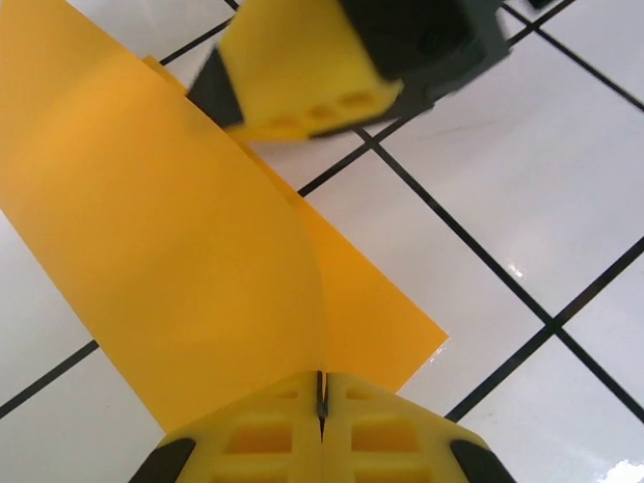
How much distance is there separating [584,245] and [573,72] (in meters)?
0.08

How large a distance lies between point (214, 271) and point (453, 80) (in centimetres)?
10.7

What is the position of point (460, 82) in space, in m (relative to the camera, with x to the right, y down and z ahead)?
(0.034, -0.039, 0.101)

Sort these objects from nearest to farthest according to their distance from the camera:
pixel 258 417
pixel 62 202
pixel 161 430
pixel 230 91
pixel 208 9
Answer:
pixel 258 417, pixel 230 91, pixel 161 430, pixel 62 202, pixel 208 9

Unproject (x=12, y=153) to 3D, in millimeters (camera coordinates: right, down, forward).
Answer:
(-131, -37, 171)

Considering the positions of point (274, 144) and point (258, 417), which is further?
point (274, 144)

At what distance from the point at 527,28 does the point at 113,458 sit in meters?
0.25

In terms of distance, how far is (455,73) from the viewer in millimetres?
95

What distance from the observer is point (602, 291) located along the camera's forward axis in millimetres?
151

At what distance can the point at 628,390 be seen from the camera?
0.456ft

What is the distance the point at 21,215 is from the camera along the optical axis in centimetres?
16.8

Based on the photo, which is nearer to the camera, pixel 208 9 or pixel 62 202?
pixel 62 202

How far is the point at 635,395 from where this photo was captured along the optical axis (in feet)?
0.45

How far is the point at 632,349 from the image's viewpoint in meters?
0.14

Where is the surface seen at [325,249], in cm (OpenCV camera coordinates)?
(0.1, 0.3, 16.2)

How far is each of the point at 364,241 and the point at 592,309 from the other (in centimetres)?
8.6

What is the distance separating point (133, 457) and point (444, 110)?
183mm

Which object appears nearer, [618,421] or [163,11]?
[618,421]

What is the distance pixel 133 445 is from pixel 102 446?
0.037ft

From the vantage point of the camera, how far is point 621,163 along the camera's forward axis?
16.8 centimetres

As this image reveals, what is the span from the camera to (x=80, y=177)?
0.543 ft

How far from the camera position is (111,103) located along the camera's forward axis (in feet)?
0.59

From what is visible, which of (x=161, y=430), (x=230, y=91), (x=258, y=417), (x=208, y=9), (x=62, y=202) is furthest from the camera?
(x=208, y=9)
